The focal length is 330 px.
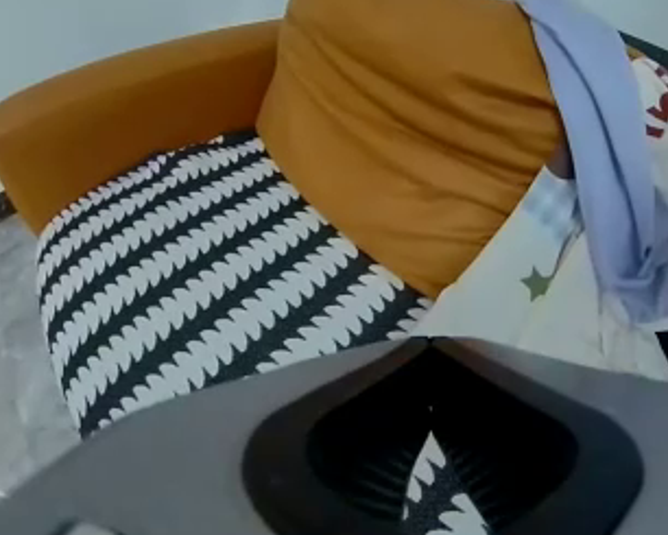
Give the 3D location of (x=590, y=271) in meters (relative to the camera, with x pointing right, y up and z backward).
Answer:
(0.224, -0.016, -0.242)

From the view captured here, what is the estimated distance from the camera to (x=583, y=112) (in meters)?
0.185

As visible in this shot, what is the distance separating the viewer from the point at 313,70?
0.369 metres

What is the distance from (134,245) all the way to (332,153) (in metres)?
0.272

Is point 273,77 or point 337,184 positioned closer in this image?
point 337,184

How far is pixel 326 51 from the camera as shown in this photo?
340 millimetres

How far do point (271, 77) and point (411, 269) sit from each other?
1.353 feet

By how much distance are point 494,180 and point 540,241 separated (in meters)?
0.070

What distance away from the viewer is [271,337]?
338mm

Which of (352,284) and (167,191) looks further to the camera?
(167,191)

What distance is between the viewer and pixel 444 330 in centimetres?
31.0

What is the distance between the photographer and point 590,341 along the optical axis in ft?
0.850

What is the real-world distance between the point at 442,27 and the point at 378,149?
0.460 feet

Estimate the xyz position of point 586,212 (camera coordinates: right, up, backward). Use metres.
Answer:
(0.203, 0.035, -0.216)

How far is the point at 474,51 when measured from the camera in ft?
0.733

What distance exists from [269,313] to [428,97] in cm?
26.5

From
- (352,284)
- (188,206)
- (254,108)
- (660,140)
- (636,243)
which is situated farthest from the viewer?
(254,108)

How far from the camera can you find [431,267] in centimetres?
32.3

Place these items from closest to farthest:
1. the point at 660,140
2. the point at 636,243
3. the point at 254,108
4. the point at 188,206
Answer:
the point at 660,140 → the point at 636,243 → the point at 188,206 → the point at 254,108

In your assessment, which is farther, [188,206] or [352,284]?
[188,206]

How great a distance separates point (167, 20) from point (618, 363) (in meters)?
1.332

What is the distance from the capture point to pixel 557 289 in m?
0.261

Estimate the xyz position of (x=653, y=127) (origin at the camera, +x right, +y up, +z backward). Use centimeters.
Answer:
(25.6, 10.0, -16.9)
